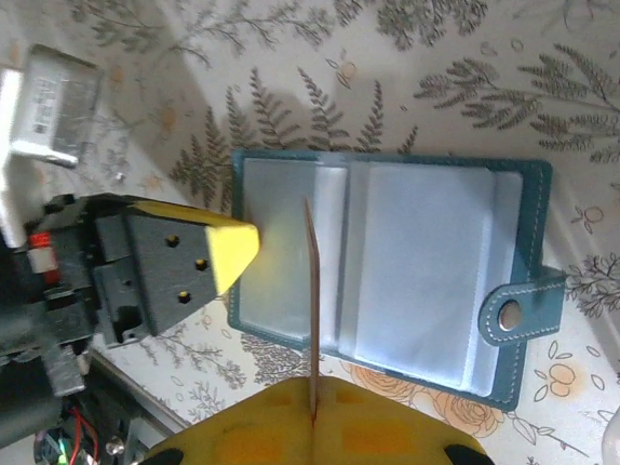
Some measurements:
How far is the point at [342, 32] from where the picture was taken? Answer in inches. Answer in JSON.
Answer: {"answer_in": 7.9}
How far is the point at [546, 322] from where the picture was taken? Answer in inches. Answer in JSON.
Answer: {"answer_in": 6.3}
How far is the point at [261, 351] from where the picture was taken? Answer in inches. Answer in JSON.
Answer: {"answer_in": 9.7}
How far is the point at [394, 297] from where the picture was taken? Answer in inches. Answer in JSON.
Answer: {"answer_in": 7.5}
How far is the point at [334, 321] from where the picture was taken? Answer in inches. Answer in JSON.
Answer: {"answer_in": 8.4}
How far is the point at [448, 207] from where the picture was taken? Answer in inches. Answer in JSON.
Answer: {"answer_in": 7.0}
